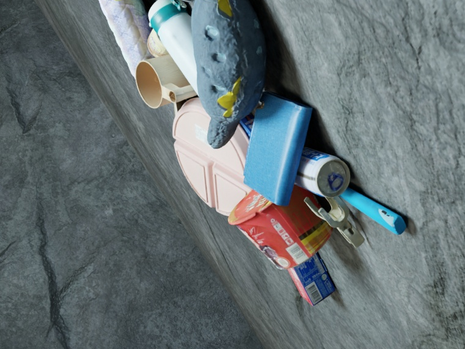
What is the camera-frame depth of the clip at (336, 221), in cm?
77.8
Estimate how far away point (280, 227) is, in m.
0.807
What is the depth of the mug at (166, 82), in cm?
96.9
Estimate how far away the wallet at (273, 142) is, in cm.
74.4
